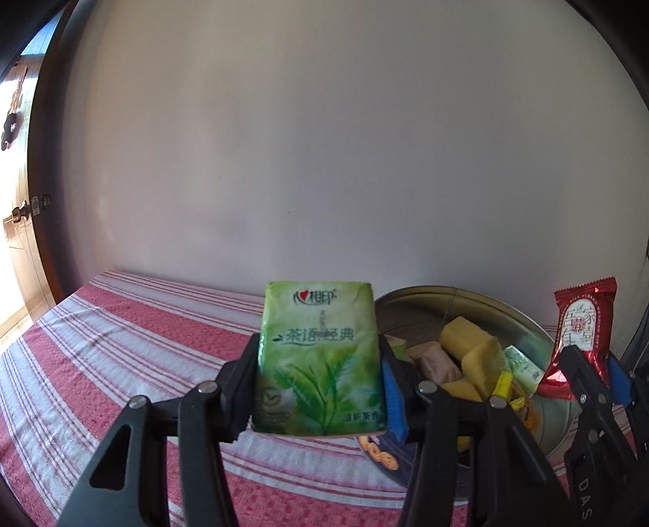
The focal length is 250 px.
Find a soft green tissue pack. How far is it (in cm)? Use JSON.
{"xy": [321, 361], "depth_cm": 9.4}
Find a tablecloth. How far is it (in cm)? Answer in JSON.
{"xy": [122, 349], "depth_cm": 24.6}
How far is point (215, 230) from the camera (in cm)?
36.9
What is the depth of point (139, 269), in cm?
44.3
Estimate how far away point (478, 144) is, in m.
0.242
